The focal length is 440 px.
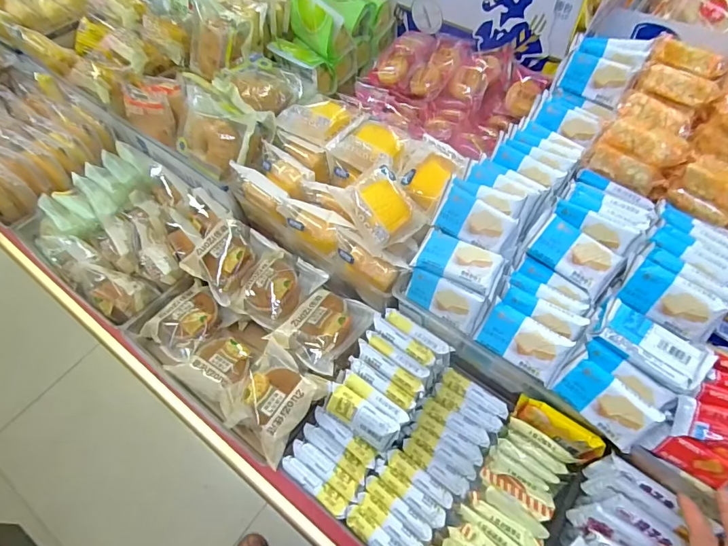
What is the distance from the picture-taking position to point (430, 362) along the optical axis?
54.9 centimetres

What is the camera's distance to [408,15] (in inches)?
32.14

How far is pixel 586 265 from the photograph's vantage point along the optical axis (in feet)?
1.611

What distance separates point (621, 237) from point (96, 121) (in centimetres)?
86.0

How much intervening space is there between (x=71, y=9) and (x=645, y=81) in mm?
1088

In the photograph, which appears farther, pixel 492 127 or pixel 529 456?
pixel 492 127

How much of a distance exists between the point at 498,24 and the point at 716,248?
1.592 ft

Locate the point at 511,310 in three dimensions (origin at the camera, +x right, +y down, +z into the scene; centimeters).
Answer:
(16.5, 4.2, 48.9)

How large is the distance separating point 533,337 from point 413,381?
153 mm

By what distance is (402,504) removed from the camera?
20.12 inches

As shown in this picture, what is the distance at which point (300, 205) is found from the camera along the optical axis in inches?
23.46

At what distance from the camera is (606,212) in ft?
1.642

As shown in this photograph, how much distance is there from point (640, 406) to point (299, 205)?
456mm

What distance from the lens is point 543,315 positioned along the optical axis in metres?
0.480

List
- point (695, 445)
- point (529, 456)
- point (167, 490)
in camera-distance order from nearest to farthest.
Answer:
1. point (695, 445)
2. point (529, 456)
3. point (167, 490)

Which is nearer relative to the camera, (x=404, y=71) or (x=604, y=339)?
(x=604, y=339)

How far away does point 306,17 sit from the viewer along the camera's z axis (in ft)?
2.480

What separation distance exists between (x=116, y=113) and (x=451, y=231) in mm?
624

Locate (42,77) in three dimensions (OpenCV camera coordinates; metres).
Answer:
(-0.610, -0.372, 0.826)

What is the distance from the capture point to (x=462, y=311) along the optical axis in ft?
1.640

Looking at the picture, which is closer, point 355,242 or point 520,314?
point 520,314

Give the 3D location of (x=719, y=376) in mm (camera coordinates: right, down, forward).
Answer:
(353, 103, 432)

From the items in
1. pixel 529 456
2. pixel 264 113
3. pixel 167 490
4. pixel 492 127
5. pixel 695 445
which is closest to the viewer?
pixel 695 445
